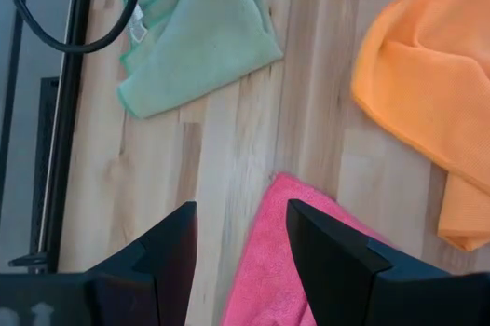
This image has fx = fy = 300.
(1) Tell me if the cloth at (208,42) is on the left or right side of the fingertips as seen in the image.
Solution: Left
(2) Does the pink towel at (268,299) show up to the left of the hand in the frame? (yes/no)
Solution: No
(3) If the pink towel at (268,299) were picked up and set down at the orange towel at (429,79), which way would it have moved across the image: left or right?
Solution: Right
